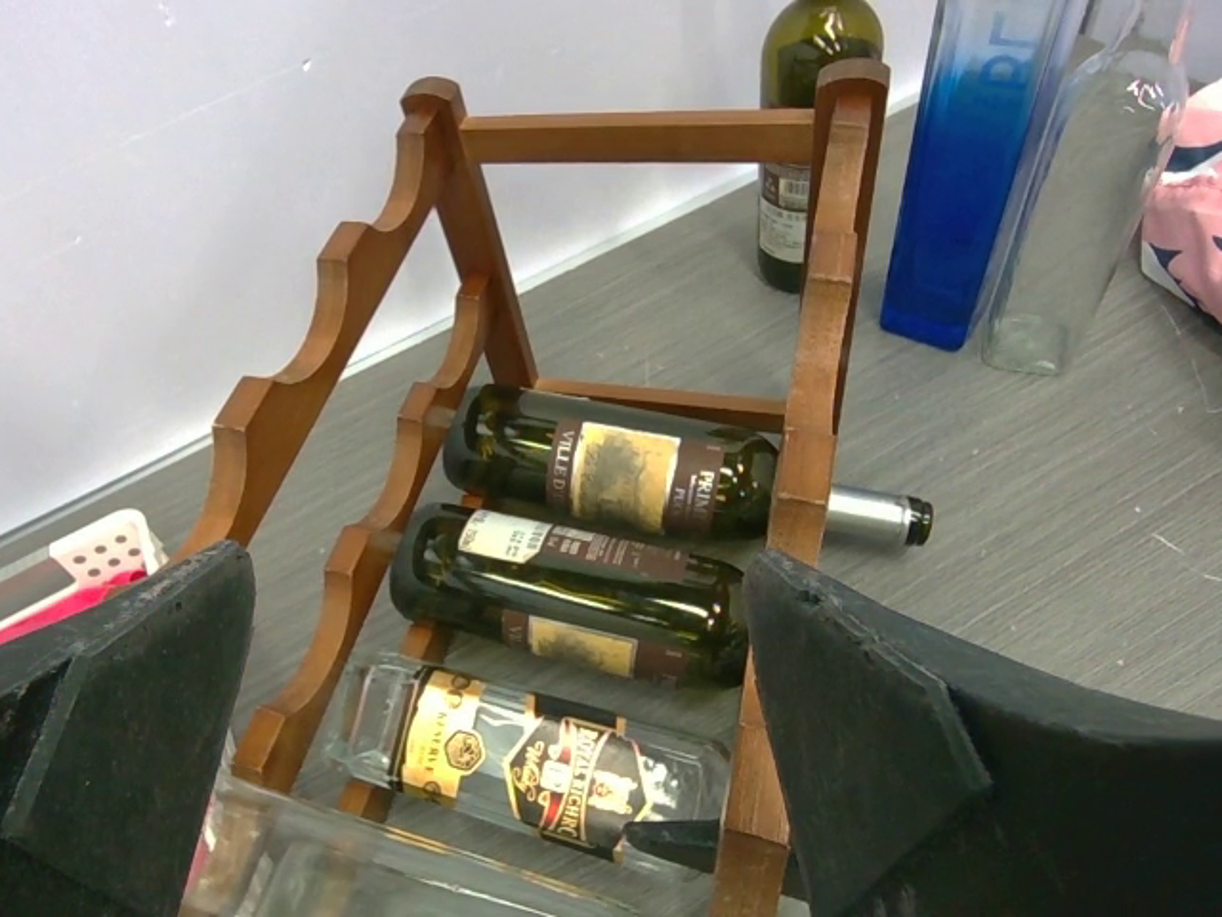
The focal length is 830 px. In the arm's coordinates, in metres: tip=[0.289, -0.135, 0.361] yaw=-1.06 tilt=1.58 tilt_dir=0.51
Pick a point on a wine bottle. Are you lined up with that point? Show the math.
Wine bottle: at (608, 602)
Spot straight below the gripper: below the image
Error right in the image ≈ 0.000 m
Error up in the image ≈ 0.145 m
Image right, in the arm's axes = (cos(yaw), sin(yaw)) = (cos(-1.06), sin(-1.06)) = (0.489, -0.872)
Image up, in the arm's axes = (-sin(yaw), cos(yaw)) = (0.872, 0.489)
Move = error right × image right + error up × image up = 0.000 × (0.489, -0.872) + 0.145 × (0.872, 0.489) = (0.126, 0.071) m
Goal = tip + move = (0.289, -0.135) + (0.126, 0.071) = (0.415, -0.064) m
Length of the move = √(0.126² + 0.071²) = 0.145 m
Lined up (within 0.02 m)? 0.145 ≥ 0.02, so no
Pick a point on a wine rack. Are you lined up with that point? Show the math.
Wine rack: at (451, 142)
Spot straight below the gripper: below the image
Error right in the image ≈ -0.047 m
Error up in the image ≈ 0.323 m
Image right, in the arm's axes = (cos(yaw), sin(yaw)) = (cos(-1.06), sin(-1.06)) = (0.489, -0.872)
Image up, in the arm's axes = (-sin(yaw), cos(yaw)) = (0.872, 0.489)
Move = error right × image right + error up × image up = -0.047 × (0.489, -0.872) + 0.323 × (0.872, 0.489) = (0.259, 0.199) m
Goal = tip + move = (0.289, -0.135) + (0.259, 0.199) = (0.548, 0.064) m
Length of the move = √(0.259² + 0.199²) = 0.327 m
Lined up (within 0.02 m)? 0.327 ≥ 0.02, so no
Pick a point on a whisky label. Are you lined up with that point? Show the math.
Whisky label: at (445, 753)
Spot straight below the gripper: below the image
Error right in the image ≈ -0.084 m
Error up in the image ≈ 0.070 m
Image right, in the arm's axes = (cos(yaw), sin(yaw)) = (cos(-1.06), sin(-1.06)) = (0.489, -0.872)
Image up, in the arm's axes = (-sin(yaw), cos(yaw)) = (0.872, 0.489)
Move = error right × image right + error up × image up = -0.084 × (0.489, -0.872) + 0.070 × (0.872, 0.489) = (0.020, 0.107) m
Goal = tip + move = (0.289, -0.135) + (0.020, 0.107) = (0.309, -0.028) m
Length of the move = √(0.020² + 0.107²) = 0.109 m
Lined up (within 0.02 m)? 0.109 ≥ 0.02, so no
